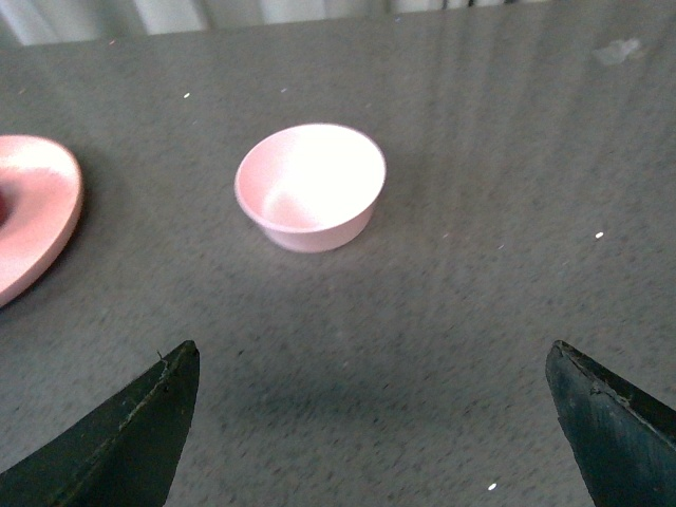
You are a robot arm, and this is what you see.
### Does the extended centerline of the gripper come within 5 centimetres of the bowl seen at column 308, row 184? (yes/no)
no

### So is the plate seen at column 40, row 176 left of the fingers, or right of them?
left

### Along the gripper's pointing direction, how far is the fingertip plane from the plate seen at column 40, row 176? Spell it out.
thirty-two centimetres

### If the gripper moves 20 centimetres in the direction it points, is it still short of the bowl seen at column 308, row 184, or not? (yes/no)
yes

